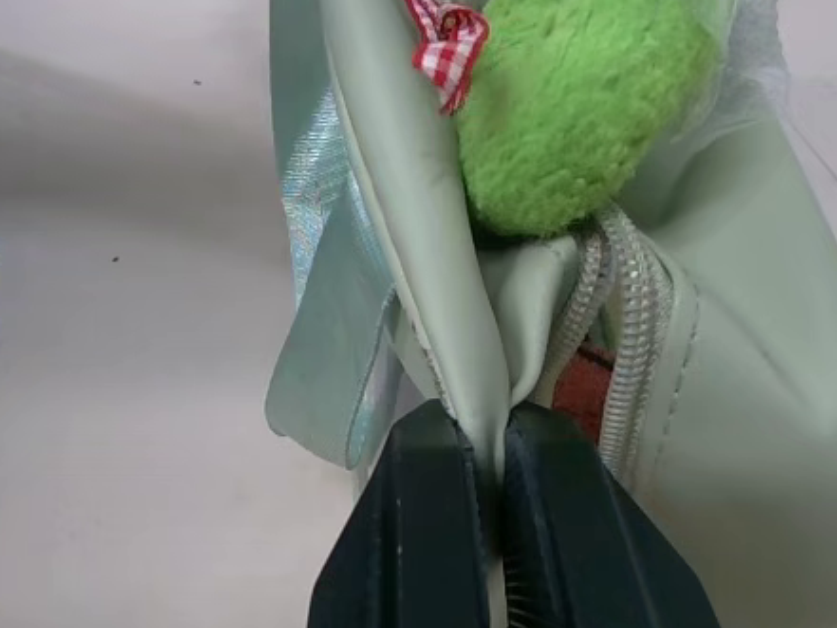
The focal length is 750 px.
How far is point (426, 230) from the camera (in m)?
0.093
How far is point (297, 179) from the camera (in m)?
0.161
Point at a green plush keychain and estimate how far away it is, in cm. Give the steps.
Location: (598, 57)
Edge pixels: (490, 25), (710, 84)
Apparent span = √((710 − 490)² + (84 − 25)²) = 228 px
Physical span ≈ 3.0 cm
Distance from the camera = focal length × physical span ÷ apparent span = 750 × 3.0 ÷ 228 = 9.9 cm
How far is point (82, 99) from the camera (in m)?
0.335
